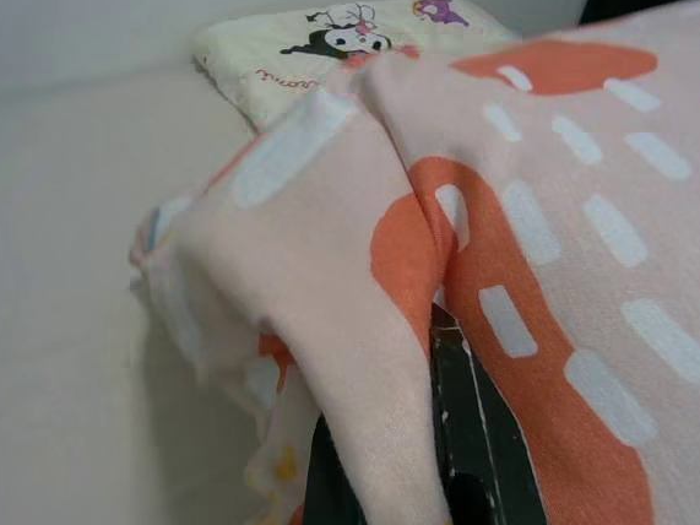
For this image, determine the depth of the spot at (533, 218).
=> ~100 mm
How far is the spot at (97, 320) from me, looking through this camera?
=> ~486 mm
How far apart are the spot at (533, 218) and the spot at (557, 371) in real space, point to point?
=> ~31 mm
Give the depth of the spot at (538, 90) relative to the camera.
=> ~128 mm
